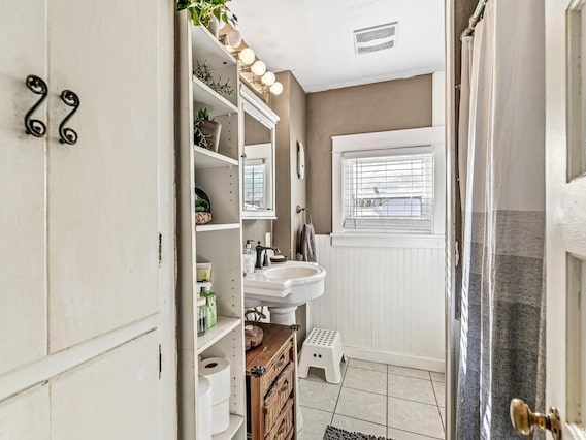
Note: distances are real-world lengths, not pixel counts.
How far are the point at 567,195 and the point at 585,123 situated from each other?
0.37 ft

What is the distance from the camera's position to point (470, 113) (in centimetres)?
106

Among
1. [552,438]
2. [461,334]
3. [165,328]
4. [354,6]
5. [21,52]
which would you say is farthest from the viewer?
[354,6]

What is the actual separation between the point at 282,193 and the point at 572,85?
6.27ft

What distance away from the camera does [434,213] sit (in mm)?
2426

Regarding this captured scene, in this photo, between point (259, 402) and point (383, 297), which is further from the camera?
point (383, 297)

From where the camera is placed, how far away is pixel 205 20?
0.93 meters

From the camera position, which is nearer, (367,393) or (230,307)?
(230,307)

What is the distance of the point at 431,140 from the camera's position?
2.41m

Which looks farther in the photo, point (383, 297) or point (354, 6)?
point (383, 297)

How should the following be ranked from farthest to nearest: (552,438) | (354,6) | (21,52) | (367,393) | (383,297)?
1. (383,297)
2. (367,393)
3. (354,6)
4. (552,438)
5. (21,52)

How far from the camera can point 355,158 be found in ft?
8.65

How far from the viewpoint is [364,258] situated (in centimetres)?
255

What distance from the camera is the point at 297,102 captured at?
2516 millimetres

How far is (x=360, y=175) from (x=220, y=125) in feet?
5.79

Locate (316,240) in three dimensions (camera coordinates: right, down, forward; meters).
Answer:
(0.20, 0.18, 2.68)

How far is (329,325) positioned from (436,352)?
860 millimetres

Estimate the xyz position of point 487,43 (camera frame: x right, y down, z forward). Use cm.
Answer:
(62, -56, 97)

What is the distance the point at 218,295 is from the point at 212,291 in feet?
0.10

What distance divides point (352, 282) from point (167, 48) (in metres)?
2.23

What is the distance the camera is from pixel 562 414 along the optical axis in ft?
1.72

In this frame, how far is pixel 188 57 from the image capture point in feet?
2.68

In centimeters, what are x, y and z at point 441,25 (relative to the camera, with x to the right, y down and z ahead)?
(88, -116, 181)
